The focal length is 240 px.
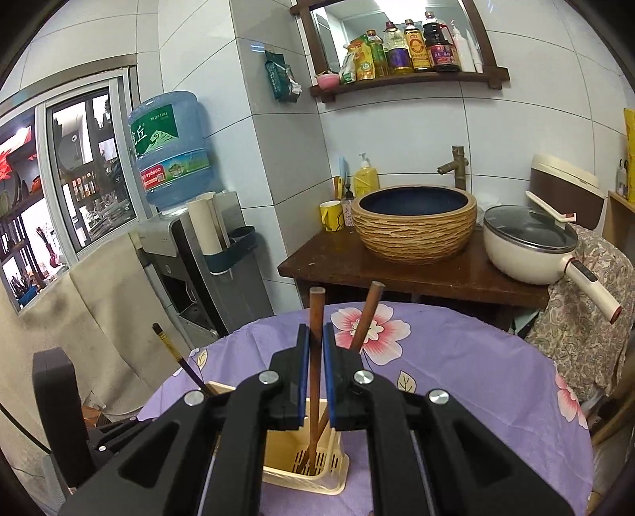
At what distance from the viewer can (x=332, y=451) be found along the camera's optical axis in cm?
14.3

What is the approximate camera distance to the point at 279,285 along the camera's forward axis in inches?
36.88

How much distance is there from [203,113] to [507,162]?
3.644ft

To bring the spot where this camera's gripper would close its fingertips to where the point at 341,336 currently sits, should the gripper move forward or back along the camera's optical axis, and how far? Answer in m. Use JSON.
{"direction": "forward", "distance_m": 0.315}

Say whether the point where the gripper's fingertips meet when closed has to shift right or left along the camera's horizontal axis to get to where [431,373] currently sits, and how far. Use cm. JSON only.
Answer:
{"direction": "right", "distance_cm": 17.8}

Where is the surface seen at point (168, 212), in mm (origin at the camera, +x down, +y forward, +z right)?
(-189, 691, -496)

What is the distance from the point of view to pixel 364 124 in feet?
2.727

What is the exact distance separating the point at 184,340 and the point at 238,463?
1.163 metres

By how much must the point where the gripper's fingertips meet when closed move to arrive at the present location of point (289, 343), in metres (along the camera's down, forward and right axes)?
(0.104, 0.318, -0.053)

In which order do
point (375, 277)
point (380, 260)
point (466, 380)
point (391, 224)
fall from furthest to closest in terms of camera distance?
point (380, 260)
point (375, 277)
point (391, 224)
point (466, 380)

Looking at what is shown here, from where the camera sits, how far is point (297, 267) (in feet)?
2.445

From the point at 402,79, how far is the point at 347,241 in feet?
2.059

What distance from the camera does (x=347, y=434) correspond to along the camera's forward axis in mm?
275

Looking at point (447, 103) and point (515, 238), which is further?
point (447, 103)

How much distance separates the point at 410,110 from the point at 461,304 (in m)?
0.699

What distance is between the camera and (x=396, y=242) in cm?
57.1

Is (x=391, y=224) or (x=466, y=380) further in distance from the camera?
(x=391, y=224)

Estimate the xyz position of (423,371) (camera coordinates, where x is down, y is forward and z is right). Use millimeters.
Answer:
(162, 335, 169)

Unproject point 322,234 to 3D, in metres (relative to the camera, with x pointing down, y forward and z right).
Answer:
(-0.133, 0.942, 0.021)

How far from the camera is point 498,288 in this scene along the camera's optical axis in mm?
451

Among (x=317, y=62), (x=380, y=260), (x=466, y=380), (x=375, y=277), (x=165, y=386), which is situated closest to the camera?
(x=466, y=380)

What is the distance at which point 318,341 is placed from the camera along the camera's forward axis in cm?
12.0

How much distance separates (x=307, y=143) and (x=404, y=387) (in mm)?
866

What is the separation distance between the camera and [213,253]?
660mm

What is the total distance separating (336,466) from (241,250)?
65.8cm

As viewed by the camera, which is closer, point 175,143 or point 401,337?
point 401,337

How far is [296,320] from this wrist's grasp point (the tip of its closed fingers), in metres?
0.380
